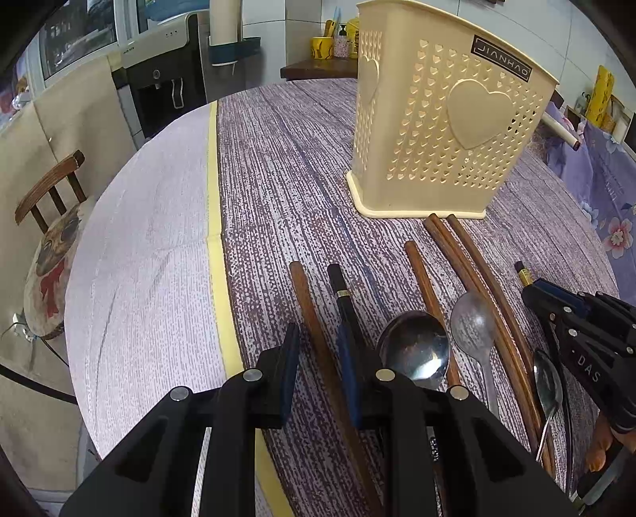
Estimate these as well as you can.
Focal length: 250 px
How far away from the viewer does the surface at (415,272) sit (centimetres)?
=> around 15.3 centimetres
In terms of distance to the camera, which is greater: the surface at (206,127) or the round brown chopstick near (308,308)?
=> the surface at (206,127)
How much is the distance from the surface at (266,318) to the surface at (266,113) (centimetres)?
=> around 30.4 centimetres
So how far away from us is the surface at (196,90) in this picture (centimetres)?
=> around 48.9 centimetres
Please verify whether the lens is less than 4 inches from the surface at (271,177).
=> no
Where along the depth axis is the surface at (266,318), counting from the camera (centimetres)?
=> around 13.2 centimetres
